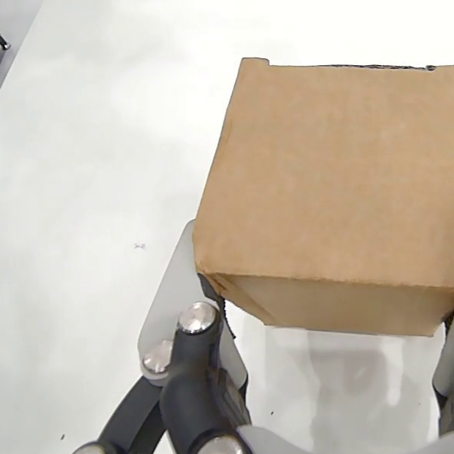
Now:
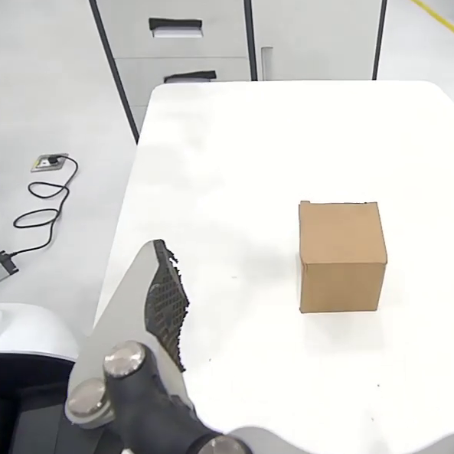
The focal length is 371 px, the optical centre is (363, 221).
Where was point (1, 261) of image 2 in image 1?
hidden
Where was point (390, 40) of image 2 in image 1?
out of view
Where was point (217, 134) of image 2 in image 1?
out of view
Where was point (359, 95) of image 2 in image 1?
out of view
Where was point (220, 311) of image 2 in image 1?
[107, 323]
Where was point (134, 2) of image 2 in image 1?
out of view
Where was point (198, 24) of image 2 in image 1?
out of view
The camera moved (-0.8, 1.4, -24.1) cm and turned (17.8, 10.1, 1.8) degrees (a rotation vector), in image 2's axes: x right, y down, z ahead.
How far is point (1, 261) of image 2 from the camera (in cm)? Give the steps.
In image 1: hidden, so can't triangulate
Depth ≈ 113.3 cm
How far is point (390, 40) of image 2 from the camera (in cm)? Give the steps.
In image 1: out of view, so can't triangulate
Depth ≈ 291.0 cm
